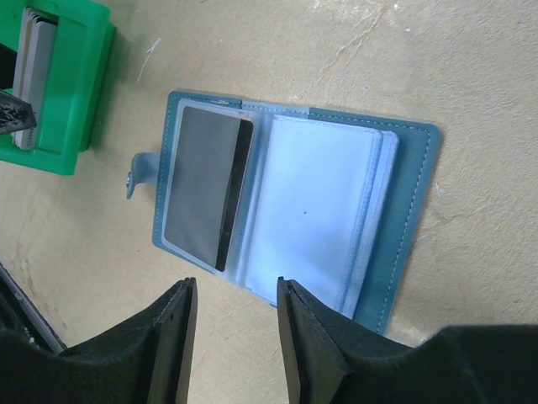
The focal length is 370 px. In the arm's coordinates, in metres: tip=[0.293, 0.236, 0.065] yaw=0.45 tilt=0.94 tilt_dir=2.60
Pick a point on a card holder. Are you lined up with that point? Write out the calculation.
Card holder: pixel (291, 184)
Where the gripper would land if it went straight down: (289, 255)
Offset right in the image ≈ 0.001 m
Offset up in the image ≈ 0.035 m
Image right, in the arm's axes = (cos(yaw), sin(yaw)) = (cos(0.45), sin(0.45)) = (0.900, 0.435)
Image up, in the arm's axes = (-sin(yaw), cos(yaw)) = (-0.435, 0.900)
Move = offset right × image right + offset up × image up = 0.001 × (0.900, 0.435) + 0.035 × (-0.435, 0.900) = (-0.014, 0.032) m
New position = tip + move = (0.293, 0.236) + (-0.014, 0.032) = (0.279, 0.268) m
Distance to move = √((-0.014)² + 0.032²) = 0.035 m
Lined up (within 0.02 m)? 0.035 ≥ 0.02, so no
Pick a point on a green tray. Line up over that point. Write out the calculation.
Green tray: pixel (76, 76)
Where the gripper would land if it went straight down: (289, 255)
Offset right in the image ≈ -0.150 m
Offset up in the image ≈ 0.108 m
Image right, in the arm's axes = (cos(yaw), sin(yaw)) = (cos(0.45), sin(0.45)) = (0.900, 0.435)
Image up, in the arm's axes = (-sin(yaw), cos(yaw)) = (-0.435, 0.900)
Move = offset right × image right + offset up × image up = -0.150 × (0.900, 0.435) + 0.108 × (-0.435, 0.900) = (-0.182, 0.032) m
New position = tip + move = (0.293, 0.236) + (-0.182, 0.032) = (0.111, 0.268) m
Distance to move = √((-0.182)² + 0.032²) = 0.185 m
Lined up to begin with (within 0.02 m)? 0.185 ≥ 0.02, so no
